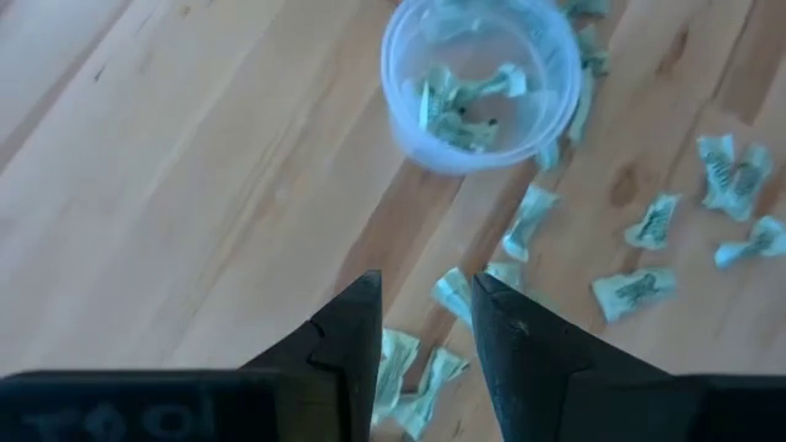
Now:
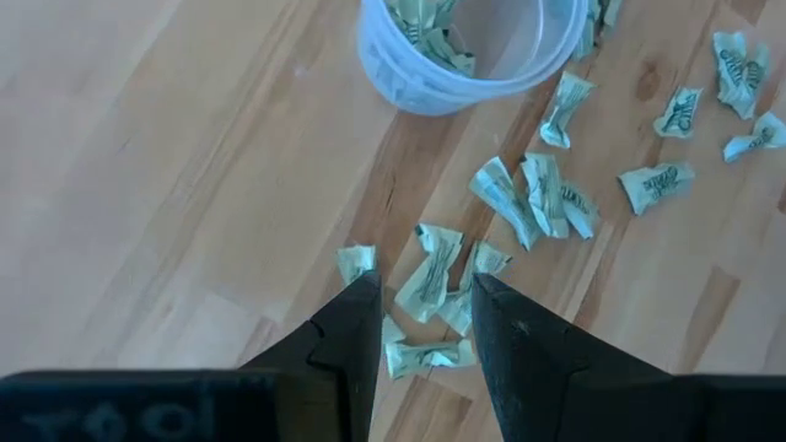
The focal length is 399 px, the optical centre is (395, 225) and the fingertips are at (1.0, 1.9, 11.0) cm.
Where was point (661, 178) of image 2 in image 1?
[636, 286]
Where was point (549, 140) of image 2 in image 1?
[510, 251]
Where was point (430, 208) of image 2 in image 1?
[397, 305]
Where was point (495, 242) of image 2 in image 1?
[454, 348]
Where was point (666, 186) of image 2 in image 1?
[643, 293]
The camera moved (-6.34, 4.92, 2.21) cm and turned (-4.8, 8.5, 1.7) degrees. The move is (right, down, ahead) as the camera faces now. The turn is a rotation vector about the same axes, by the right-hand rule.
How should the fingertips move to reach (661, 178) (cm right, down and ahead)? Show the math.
Same point in image 1: (636, 286)
Lens distortion: small
Without the rotation = (636, 286) rotated by (4.8, -8.5, -1.7) degrees = (561, 243)
Parallax in x = 561 − 661 = -100 px
Pixels from centre = 561 − 395 = 166 px
Depth = (focal length × move right − pixels from centre × move ahead) ÷ parallax = (399 × (-6.34) − 166 × 2.21) ÷ (-100) = (-2529.66 − 366.86) ÷ (-100) = -2896.52 ÷ (-100) = 29.0 cm
Right of the camera ≈ 19.5 cm
Down from the camera ≈ -3.4 cm
From the fingertips = (right, down, depth) − fingertips = (19.5, -3.4, 29.0) − (1.0, 1.9, 11.0) = (18.5, -5.3, 18.0) cm
Between the fingers? no
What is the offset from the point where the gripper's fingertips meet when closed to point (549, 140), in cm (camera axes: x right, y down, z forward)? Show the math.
Same point in image 1: (510, 251)
Lens distortion: small
Without the rotation = (510, 251) rotated by (4.8, -8.5, -1.7) degrees = (448, 215)
Parallax in x = 448 − 549 = -101 px
Pixels from centre = 448 − 395 = 53 px
Depth = (focal length × move right − pixels from centre × move ahead) ÷ parallax = (399 × (-6.34) − 53 × 2.21) ÷ (-101) = (-2529.66 − 117.13) ÷ (-101) = -2646.79 ÷ (-101) = 26.2 cm
Right of the camera = (x − centre x) × depth ÷ focal length = (549 − 395) × 26.2 ÷ 399 = 10.1 cm
Down from the camera = (y − centre y) × depth ÷ focal length = (140 − 225) × 26.2 ÷ 399 = -5.6 cm
From the fingertips = (right, down, depth) − fingertips = (10.1, -5.6, 26.2) − (1.0, 1.9, 11.0) = (9.1, -7.5, 15.2) cm
Between the fingers? no
